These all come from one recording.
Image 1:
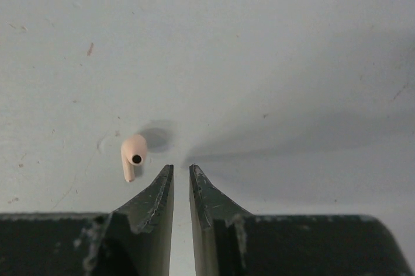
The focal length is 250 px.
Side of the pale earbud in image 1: left.
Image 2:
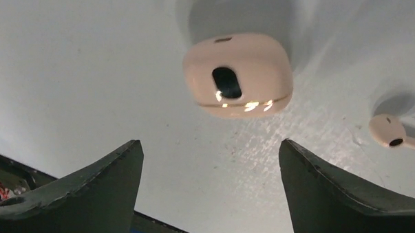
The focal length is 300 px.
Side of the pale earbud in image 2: right.
